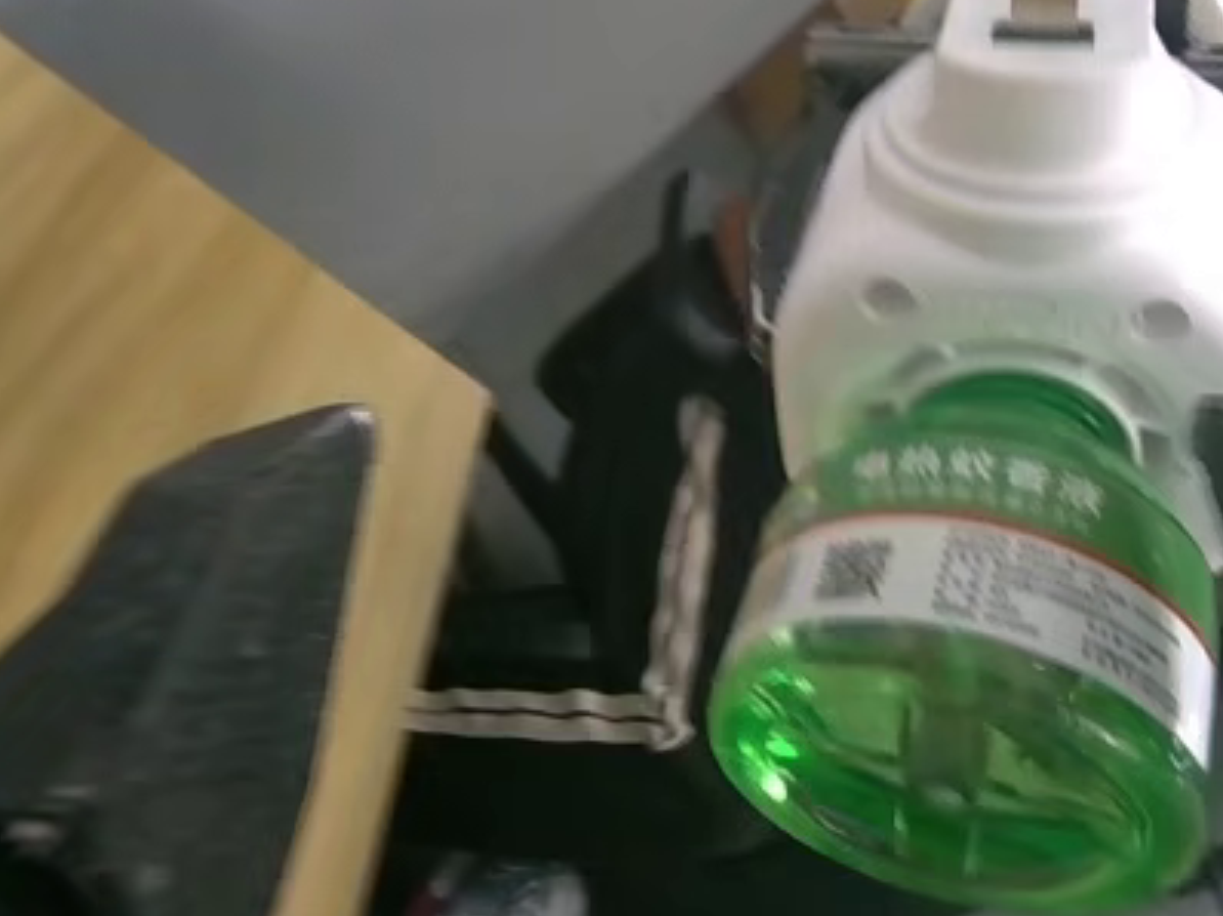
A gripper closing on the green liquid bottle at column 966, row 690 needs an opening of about 4 cm.
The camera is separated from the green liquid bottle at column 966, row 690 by 10 cm.
